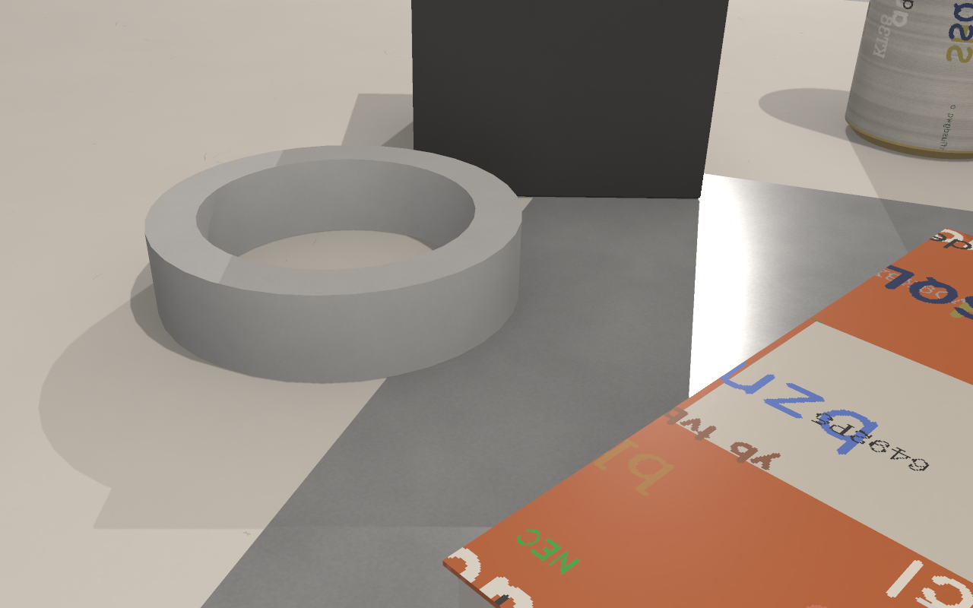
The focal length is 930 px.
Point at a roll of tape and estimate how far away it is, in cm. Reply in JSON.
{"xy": [335, 304], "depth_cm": 21.6}
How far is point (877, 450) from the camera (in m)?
0.167
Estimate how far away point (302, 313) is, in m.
0.217
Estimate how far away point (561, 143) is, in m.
0.321
